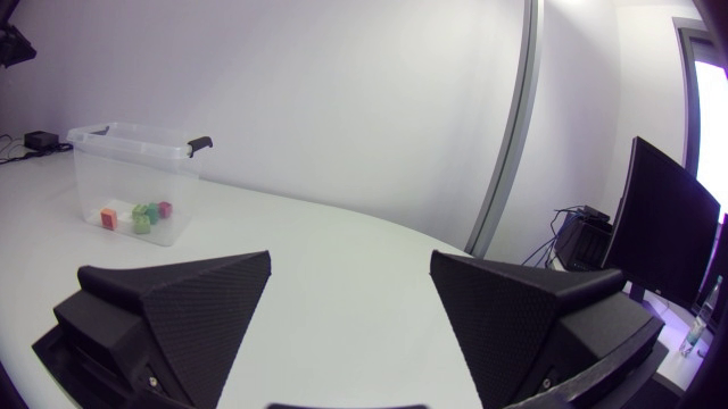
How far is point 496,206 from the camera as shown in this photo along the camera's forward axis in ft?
2.16

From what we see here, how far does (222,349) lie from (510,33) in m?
1.18

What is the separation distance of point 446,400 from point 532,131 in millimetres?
1048

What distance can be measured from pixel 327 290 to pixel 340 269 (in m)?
0.07

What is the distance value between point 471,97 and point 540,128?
401 millimetres

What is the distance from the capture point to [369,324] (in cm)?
34.0

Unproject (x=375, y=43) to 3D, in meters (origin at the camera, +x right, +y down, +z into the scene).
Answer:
(0.069, -0.458, 0.707)

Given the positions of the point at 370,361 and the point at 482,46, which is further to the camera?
the point at 482,46

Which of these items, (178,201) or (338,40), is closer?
(178,201)

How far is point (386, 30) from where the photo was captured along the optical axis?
698 millimetres

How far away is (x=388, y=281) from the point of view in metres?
0.47

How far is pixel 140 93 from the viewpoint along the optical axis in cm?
60.7

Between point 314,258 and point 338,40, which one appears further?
point 338,40

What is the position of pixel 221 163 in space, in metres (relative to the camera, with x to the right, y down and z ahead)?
(-0.416, -0.089, 0.736)

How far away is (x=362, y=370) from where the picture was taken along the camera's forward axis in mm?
253

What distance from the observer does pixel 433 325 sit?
36.0cm

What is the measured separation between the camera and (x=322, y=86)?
0.72 metres
